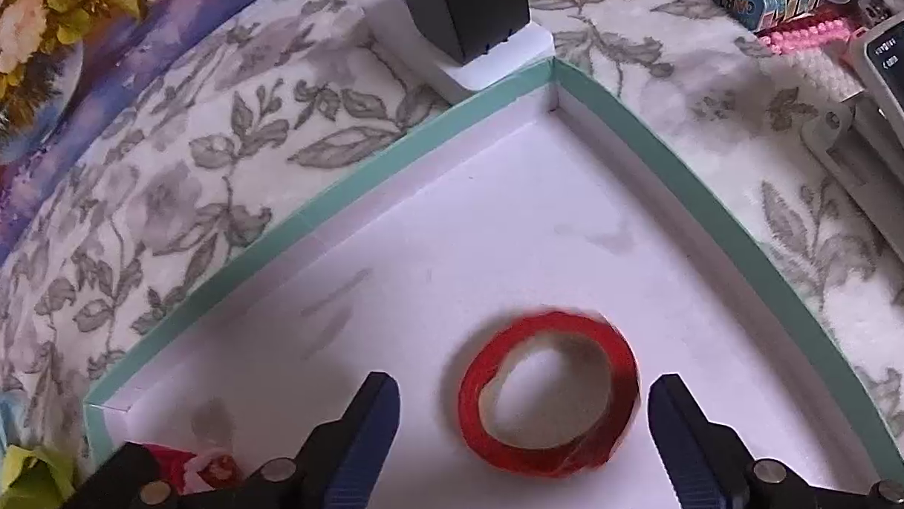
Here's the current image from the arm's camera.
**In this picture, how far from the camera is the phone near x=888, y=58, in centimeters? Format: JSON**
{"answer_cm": 11.8}

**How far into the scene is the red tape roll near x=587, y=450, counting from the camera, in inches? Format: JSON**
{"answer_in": 5.5}

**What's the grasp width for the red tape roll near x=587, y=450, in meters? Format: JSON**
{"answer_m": 0.057}

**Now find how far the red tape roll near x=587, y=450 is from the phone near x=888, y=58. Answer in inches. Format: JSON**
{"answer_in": 7.2}

